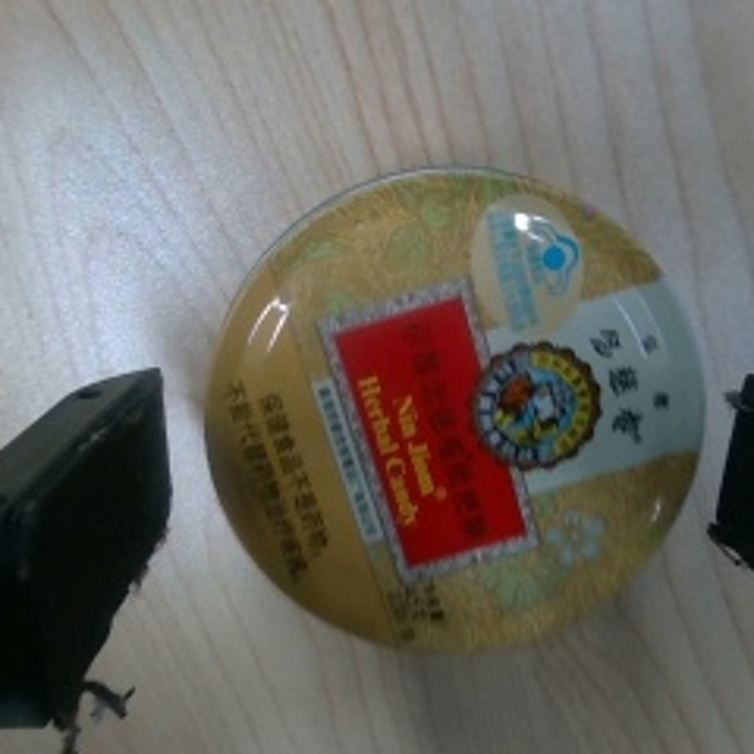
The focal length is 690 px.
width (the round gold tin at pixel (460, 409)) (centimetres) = 6.9
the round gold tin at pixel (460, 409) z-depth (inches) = 3.7
